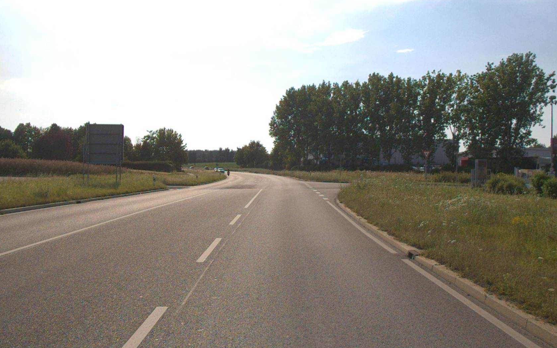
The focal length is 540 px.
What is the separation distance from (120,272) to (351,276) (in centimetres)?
336

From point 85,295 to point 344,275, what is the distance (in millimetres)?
3595

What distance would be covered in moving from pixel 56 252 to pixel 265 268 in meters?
3.97

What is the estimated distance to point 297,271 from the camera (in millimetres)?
8142

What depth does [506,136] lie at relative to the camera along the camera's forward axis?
78.3 metres

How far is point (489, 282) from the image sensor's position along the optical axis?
6843 mm

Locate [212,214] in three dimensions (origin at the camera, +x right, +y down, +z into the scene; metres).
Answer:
(-2.19, 1.28, 17.92)

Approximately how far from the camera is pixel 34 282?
23.0 ft

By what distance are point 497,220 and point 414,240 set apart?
1974mm

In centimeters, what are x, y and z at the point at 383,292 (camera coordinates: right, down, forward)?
(133, 143, 686)

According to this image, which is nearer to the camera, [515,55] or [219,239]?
[219,239]

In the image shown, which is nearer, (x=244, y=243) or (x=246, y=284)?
(x=246, y=284)

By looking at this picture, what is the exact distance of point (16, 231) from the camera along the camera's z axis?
41.0 ft

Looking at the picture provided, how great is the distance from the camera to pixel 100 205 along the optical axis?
21.2m

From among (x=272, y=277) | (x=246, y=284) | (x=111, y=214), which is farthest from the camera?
(x=111, y=214)

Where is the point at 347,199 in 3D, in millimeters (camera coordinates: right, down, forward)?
(2836, 1008, 22226)

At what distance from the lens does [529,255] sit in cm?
838

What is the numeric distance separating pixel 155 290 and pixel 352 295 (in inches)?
96.8

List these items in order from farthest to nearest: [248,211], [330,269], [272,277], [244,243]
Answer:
[248,211]
[244,243]
[330,269]
[272,277]

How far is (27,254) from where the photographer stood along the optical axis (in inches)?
368

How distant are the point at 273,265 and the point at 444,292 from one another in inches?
110

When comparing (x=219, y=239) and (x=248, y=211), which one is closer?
(x=219, y=239)

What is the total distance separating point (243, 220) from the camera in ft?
52.6
